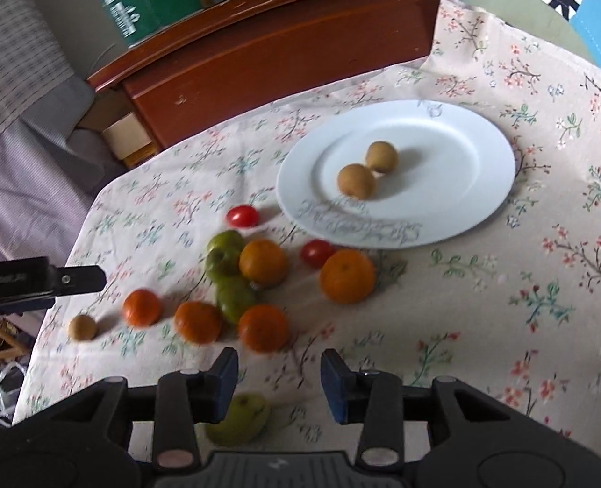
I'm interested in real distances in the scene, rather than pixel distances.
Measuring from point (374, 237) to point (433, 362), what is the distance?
9.3cm

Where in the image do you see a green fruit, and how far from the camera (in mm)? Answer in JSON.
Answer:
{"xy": [242, 420], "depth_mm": 159}

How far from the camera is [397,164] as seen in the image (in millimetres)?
289

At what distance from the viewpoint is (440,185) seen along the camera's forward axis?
0.26 meters

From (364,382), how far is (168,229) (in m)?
0.30

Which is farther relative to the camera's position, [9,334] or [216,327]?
[9,334]

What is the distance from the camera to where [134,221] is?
389 millimetres

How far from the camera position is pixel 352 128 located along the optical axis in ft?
1.13

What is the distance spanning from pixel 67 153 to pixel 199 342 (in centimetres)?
52.8

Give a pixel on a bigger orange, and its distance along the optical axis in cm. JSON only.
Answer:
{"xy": [347, 276], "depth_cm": 20.3}

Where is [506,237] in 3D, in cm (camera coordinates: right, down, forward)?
(14.1, -0.7, 20.7)

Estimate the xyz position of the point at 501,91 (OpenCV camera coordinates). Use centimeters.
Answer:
(22.4, -17.3, 31.2)

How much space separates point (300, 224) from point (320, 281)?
59 millimetres

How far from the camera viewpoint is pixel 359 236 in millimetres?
234

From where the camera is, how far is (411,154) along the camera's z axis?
293mm

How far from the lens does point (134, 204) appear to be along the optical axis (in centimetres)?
42.1

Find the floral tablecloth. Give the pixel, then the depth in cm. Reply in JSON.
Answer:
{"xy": [538, 265], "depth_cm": 18.5}

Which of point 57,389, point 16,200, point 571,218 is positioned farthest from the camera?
point 16,200

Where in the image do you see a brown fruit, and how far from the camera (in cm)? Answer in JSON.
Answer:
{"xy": [82, 328], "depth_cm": 26.2}

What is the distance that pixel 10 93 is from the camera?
0.42 metres

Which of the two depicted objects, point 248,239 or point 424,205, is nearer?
point 424,205
